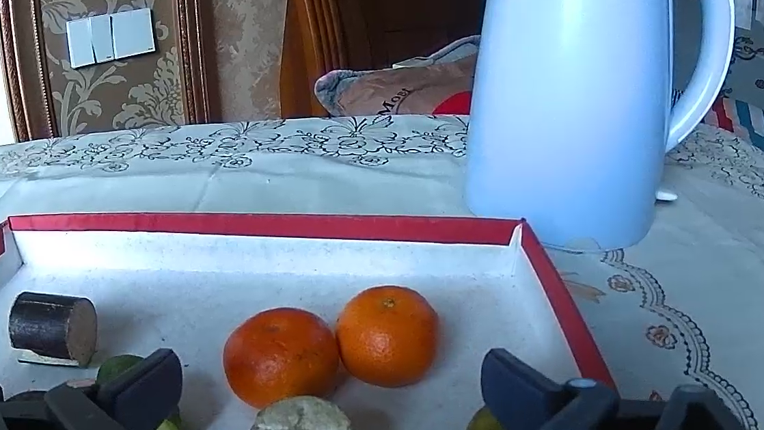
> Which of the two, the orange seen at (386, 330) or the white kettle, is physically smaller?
the orange
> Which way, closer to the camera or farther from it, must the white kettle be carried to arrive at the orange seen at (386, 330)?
closer
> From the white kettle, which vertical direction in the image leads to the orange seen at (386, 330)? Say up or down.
down
